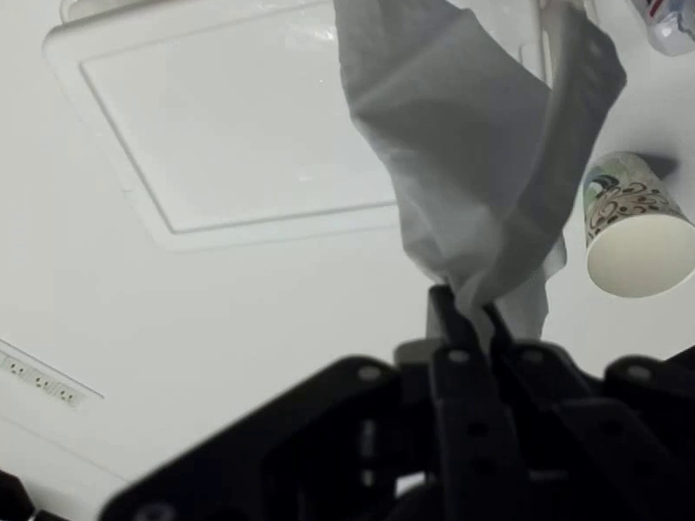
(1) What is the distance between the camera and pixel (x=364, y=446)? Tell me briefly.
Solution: Seen from the camera, pixel (x=364, y=446) lies at a depth of 12.2 centimeters.
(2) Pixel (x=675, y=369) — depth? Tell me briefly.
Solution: Pixel (x=675, y=369) has a depth from the camera of 12.3 centimeters.
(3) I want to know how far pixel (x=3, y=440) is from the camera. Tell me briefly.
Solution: Pixel (x=3, y=440) sits 100.5 centimeters from the camera.
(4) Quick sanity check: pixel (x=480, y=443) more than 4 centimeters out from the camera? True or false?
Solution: True.
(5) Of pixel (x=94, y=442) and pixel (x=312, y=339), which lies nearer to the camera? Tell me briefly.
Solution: Comparing pixel (x=94, y=442) with pixel (x=312, y=339), the nearer to the camera is pixel (x=312, y=339).
